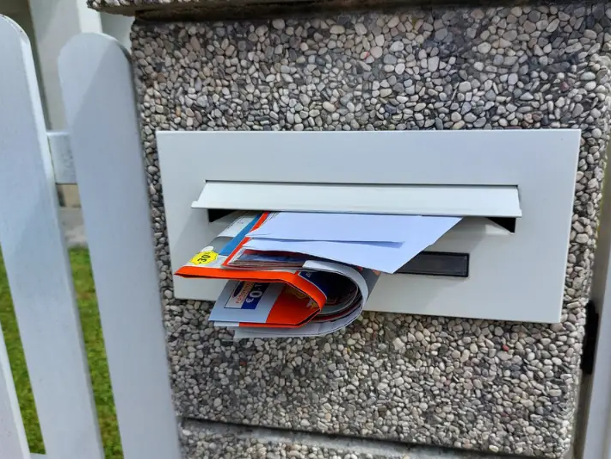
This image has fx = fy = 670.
the white mailbox seen at column 394, row 181 span: 34.3 centimetres
physical length of the mail slot lid seen at column 361, row 197: 26.4 centimetres
the mail slot lid seen at column 361, row 197 depth (from camera): 55.7 centimetres
depth of the stack of letters seen at column 305, row 266: 49.6 centimetres
